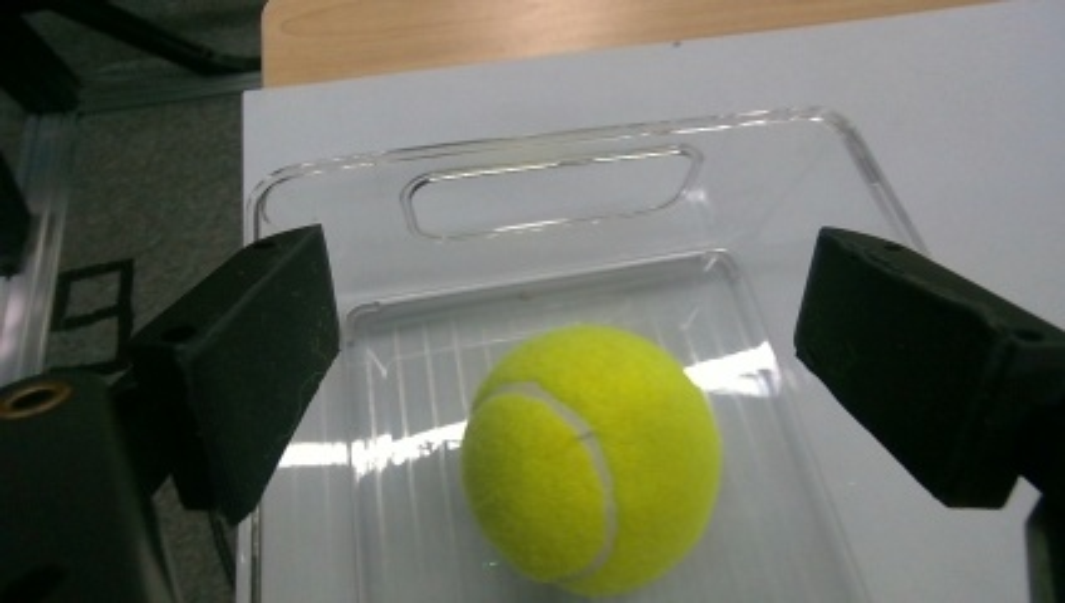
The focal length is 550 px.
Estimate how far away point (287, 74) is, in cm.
27.6
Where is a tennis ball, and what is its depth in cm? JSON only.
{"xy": [589, 440], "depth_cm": 11.4}
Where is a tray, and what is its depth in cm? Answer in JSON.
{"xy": [631, 227], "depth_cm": 21.6}
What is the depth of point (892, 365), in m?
0.077
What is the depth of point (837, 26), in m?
0.276
